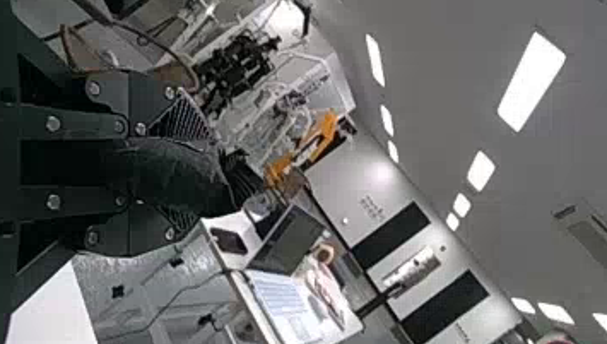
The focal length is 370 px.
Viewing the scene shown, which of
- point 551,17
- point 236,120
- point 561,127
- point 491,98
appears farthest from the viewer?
point 236,120

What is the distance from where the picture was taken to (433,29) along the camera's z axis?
3.581 metres

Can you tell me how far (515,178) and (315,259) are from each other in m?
3.263

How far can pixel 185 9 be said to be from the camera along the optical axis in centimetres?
359.9

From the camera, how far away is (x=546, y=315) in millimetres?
6452

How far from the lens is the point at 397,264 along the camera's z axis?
8599mm

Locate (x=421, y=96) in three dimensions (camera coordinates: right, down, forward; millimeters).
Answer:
(1644, -1049, 5033)

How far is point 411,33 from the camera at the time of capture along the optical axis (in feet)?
13.363

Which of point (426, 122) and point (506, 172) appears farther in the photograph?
point (426, 122)

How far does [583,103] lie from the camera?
2.403 meters

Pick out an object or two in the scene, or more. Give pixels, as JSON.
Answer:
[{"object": "dark packet", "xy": [168, 178]}]

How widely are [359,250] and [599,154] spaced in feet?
21.382

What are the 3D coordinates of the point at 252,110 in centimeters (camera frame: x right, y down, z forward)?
(-71.4, -87.1, 527.7)

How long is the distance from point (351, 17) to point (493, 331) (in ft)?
24.492

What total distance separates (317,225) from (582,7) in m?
1.990

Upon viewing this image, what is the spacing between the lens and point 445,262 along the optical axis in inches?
332.89

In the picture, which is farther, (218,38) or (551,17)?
(218,38)

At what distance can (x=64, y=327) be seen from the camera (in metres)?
0.394
